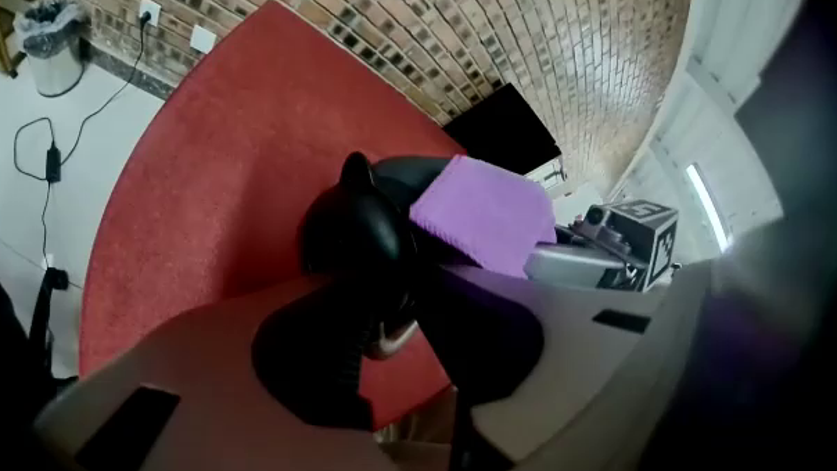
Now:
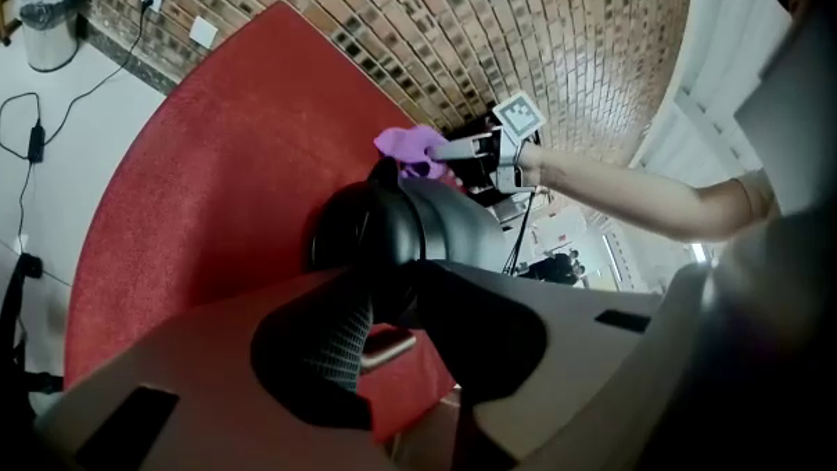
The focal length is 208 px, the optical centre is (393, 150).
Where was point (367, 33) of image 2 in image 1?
[363, 23]
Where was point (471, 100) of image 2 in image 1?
[476, 81]
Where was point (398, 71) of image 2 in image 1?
[398, 57]
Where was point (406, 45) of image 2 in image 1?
[404, 30]
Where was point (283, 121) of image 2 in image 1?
[278, 114]
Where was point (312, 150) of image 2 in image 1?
[308, 140]
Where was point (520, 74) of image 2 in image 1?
[524, 50]
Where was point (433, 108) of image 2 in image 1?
[437, 92]
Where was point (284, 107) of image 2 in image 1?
[279, 101]
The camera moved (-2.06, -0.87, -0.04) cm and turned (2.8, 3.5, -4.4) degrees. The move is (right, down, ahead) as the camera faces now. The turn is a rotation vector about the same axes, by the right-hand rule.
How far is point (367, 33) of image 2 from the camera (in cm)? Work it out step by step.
Match in image 1: (363, 23)
Lens distortion: too large to triangulate
Depth by eye ≈ 62.3 cm
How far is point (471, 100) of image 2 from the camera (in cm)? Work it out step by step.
Match in image 1: (476, 81)
Lens distortion: small
With the camera's turn undone = (476, 81) rotated by (-2.8, -3.5, 4.4) degrees = (465, 99)
Disparity in x = 465 − 471 = -6 px, too small to triangulate
Depth by eye ≈ 88.8 cm
